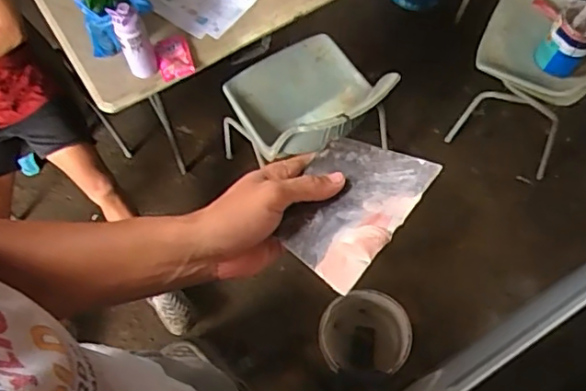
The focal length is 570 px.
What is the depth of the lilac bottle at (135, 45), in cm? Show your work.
Endpoints: (119, 4), (149, 78)
True span ≈ 22.0 cm
Apparent span = √((149 − 119)² + (78 − 4)²) = 80 px
Depth = focal length × true span / apparent span = 570 × 22.0 / 80 = 156.8 cm
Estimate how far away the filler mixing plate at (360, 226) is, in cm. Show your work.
Endpoints: (429, 160), (334, 291)
True span ≈ 13.4 cm
Apparent span = √((429 − 334)² + (291 − 160)²) = 162 px
Depth = focal length × true span / apparent span = 570 × 13.4 / 162 = 47.1 cm
